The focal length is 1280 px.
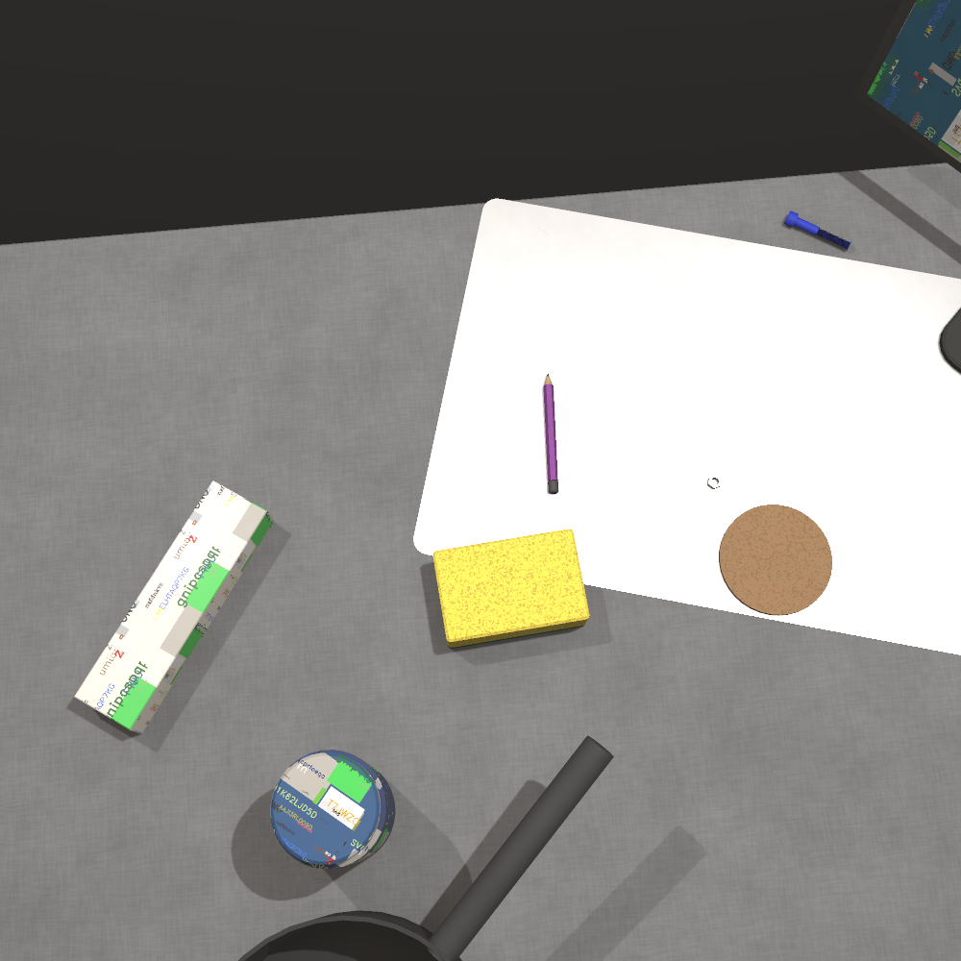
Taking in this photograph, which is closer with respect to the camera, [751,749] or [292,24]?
[751,749]

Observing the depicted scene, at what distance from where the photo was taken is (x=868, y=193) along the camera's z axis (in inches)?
43.25

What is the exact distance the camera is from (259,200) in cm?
161.5

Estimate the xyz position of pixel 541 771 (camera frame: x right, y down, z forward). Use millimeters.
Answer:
(46, 220, 968)

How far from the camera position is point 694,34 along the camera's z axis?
1.362m

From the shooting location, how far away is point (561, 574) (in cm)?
96.9

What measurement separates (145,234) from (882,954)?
0.815 m

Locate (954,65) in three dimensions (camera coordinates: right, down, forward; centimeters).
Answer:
(33.6, -29.3, 90.6)

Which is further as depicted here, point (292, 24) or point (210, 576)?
point (292, 24)

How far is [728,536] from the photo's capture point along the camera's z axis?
3.323ft

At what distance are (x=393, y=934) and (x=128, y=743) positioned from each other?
246 millimetres

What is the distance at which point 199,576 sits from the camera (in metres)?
0.971

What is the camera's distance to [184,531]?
3.215 ft

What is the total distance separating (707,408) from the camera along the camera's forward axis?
3.430 ft

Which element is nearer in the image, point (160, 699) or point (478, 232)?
point (160, 699)

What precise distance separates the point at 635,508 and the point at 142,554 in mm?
393

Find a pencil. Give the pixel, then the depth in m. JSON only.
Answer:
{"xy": [551, 436], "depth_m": 1.031}

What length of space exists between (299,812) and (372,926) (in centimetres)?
15.1

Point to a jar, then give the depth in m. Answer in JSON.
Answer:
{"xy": [332, 809], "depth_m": 0.838}
